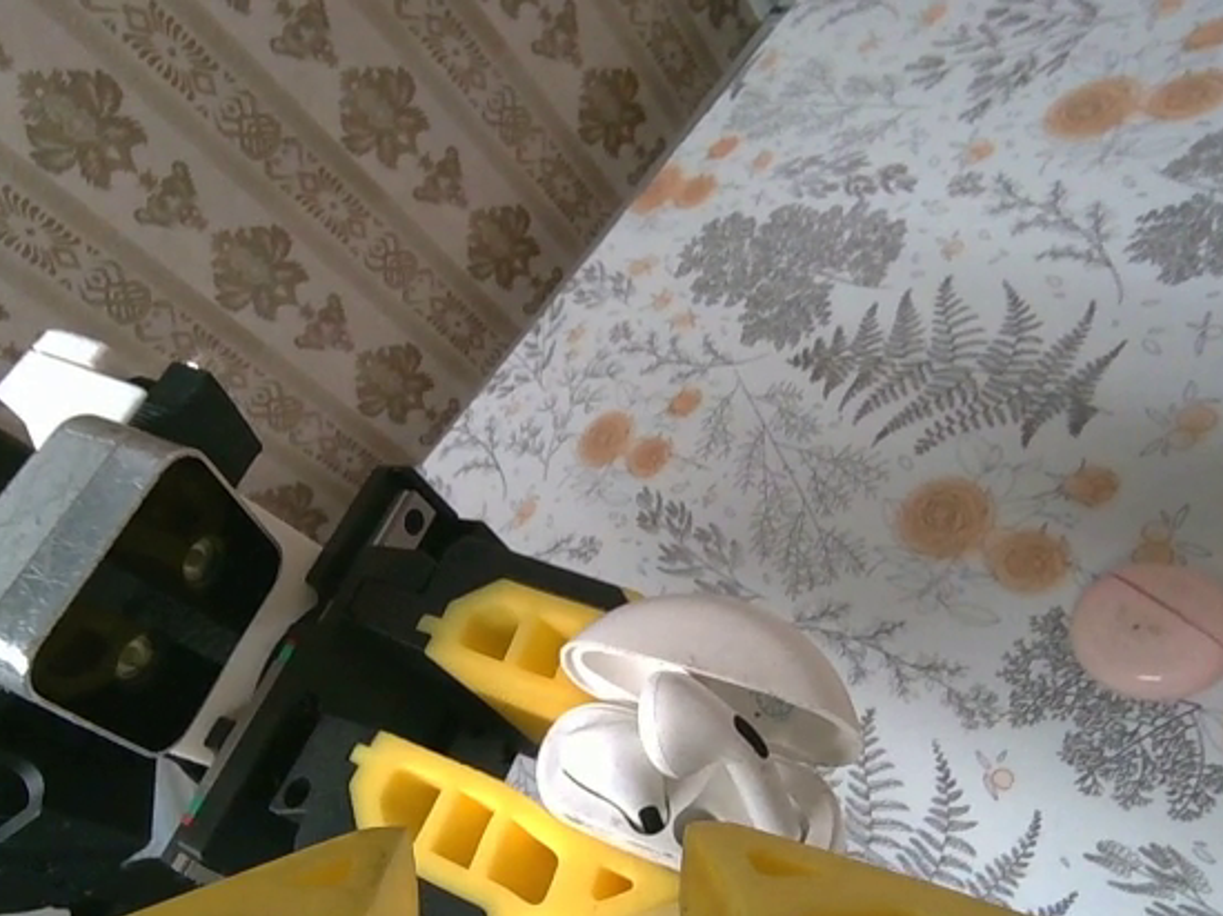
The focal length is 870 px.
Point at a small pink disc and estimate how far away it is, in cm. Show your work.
Location: (1157, 623)
Opposite edges: (1156, 565), (1156, 699)
Size in the image = 699 - 565 = 134 px
Actual size ≈ 4.7 cm
Distance from the camera = focal length * actual size / size in the image = 870 * 4.7 / 134 = 30.5 cm
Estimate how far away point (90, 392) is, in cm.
14.9
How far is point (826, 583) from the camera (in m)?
0.40
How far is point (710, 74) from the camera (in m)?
0.74
